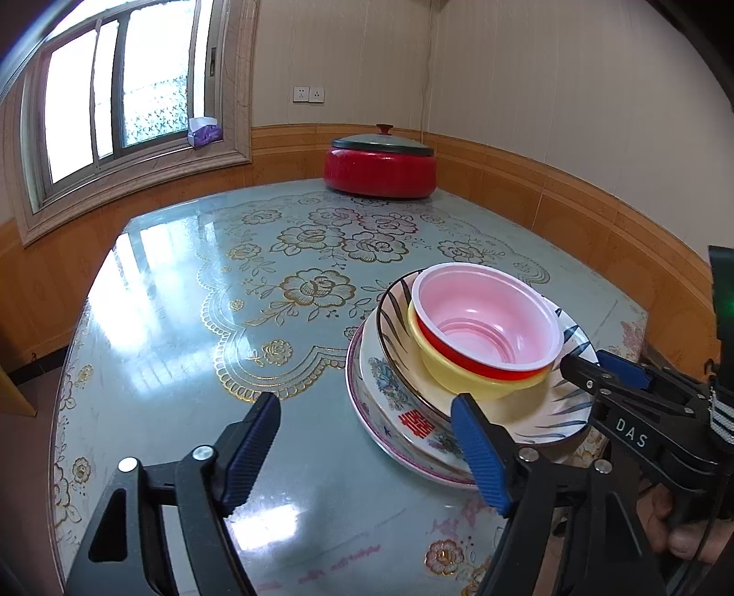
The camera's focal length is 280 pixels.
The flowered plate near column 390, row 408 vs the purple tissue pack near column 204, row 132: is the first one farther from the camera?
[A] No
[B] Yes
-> [A]
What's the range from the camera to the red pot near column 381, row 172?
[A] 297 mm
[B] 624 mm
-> [B]
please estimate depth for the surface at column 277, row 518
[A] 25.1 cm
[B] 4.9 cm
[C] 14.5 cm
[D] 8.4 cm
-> [C]
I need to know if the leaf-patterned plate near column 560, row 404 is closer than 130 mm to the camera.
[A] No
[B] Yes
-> [A]
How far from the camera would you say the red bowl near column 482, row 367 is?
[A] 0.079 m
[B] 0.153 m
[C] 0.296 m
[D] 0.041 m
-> [B]
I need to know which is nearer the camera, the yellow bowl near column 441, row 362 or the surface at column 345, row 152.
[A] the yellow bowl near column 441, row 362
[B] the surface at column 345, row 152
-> [A]
